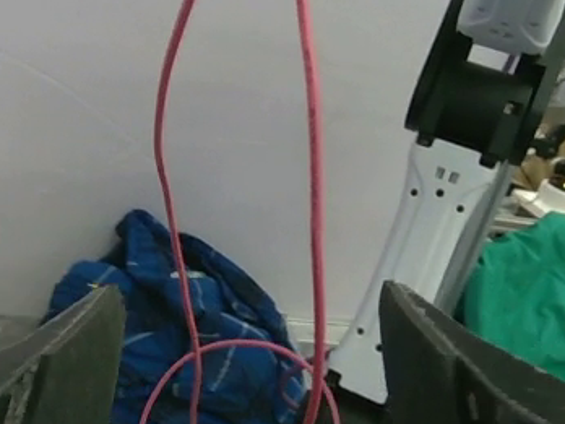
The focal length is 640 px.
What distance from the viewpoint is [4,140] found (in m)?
0.65

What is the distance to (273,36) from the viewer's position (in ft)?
2.21

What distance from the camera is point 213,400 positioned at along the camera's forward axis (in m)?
0.55

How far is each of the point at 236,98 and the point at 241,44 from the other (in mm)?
57

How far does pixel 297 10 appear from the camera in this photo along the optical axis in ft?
2.15

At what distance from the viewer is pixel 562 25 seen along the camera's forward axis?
462mm

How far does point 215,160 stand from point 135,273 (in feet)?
0.52

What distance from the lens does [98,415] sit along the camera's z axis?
0.401 ft

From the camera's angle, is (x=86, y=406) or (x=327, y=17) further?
(x=327, y=17)

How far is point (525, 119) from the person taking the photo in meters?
0.45

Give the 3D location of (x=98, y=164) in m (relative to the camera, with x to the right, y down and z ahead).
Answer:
(-0.200, -0.051, 0.684)

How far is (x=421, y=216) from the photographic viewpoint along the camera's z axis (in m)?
0.46

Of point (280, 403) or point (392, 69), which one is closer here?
point (280, 403)

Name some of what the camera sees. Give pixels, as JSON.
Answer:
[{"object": "hanging red cable", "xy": [315, 156]}]

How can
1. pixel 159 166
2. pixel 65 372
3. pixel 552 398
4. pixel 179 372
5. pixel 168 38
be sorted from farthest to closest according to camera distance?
1. pixel 159 166
2. pixel 168 38
3. pixel 179 372
4. pixel 65 372
5. pixel 552 398

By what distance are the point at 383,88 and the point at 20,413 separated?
0.68m

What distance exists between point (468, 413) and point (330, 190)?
26.82 inches

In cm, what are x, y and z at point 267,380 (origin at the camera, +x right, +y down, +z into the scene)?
(-1.5, 15.7, 59.1)
